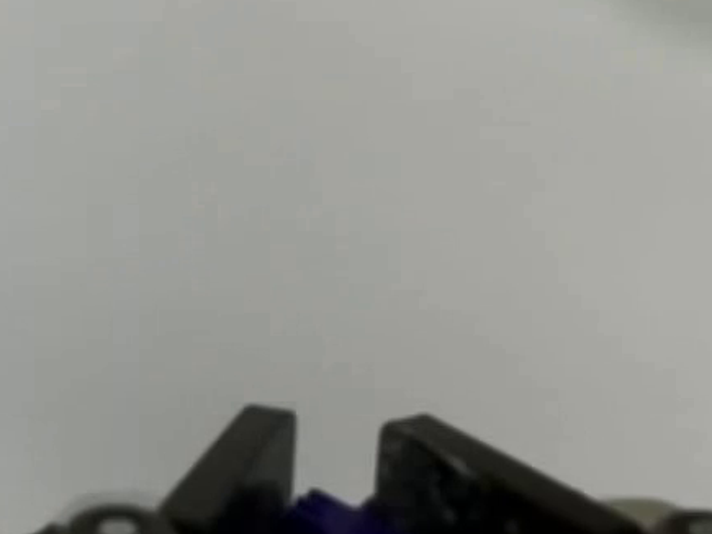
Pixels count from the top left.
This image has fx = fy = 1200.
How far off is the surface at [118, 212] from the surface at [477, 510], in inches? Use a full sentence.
The surface at [477, 510] and the surface at [118, 212] sit about 7.1 inches from each other.
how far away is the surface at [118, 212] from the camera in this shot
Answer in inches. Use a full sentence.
Along the camera's viewing axis, the surface at [118, 212] is 11.7 inches out.
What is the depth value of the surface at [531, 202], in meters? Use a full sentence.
From the lens, the surface at [531, 202] is about 0.309 meters away.
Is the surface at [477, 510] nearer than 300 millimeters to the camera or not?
yes
